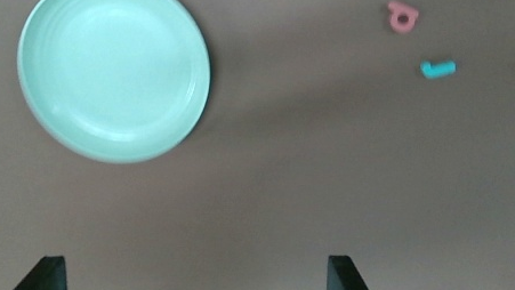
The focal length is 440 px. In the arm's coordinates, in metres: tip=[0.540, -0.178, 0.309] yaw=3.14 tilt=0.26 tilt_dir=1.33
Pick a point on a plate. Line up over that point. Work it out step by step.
Plate: at (114, 62)
Going straight down, the gripper lands at: (233, 57)
Gap right in the picture ≈ -0.126 m
Gap up in the picture ≈ -0.003 m
Picture right, in the arm's axes = (cos(yaw), sin(yaw)) = (cos(3.14), sin(3.14)) = (-1.000, 0.002)
Picture up, in the arm's axes = (-sin(yaw), cos(yaw)) = (-0.002, -1.000)
Move = gap right × picture right + gap up × picture up = -0.126 × (-1.000, 0.002) + (-0.003) × (-0.002, -1.000) = (0.126, 0.003) m
New position = tip + move = (0.540, -0.178) + (0.126, 0.003) = (0.666, -0.175) m
Length of the move = √(0.126² + 0.003²) = 0.126 m
Lined up to begin with (within 0.02 m)? 0.126 ≥ 0.02, so no
